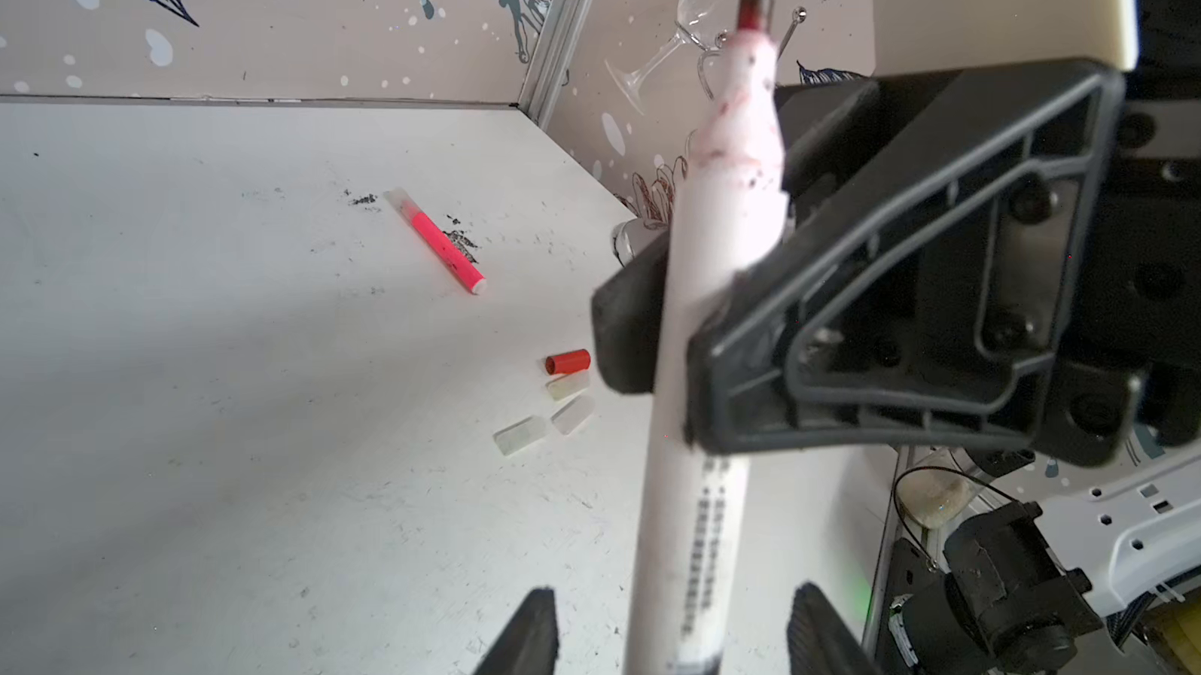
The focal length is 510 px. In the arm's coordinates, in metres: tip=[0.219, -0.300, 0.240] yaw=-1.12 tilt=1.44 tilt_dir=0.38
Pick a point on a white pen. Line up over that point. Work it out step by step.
White pen: pixel (721, 250)
Where the gripper would land: (666, 610)
Offset right in the picture ≈ -0.023 m (measured in the arm's xy plane; from this camera angle, the point appears right of the landing spot)
Offset up in the picture ≈ 0.010 m
Picture right, in the arm's axes = (cos(yaw), sin(yaw)) = (cos(-1.12), sin(-1.12)) = (0.436, -0.900)
Picture up, in the arm's axes = (-sin(yaw), cos(yaw)) = (0.900, 0.436)
Move = offset right × picture right + offset up × picture up = -0.023 × (0.436, -0.900) + 0.010 × (0.900, 0.436) = (-0.001, 0.025) m
New position = tip + move = (0.219, -0.300) + (-0.001, 0.025) = (0.218, -0.275) m
Length of the move = √((-0.001)² + 0.025²) = 0.025 m
Lined up before moving (within 0.02 m)? 0.025 ≥ 0.02, so no
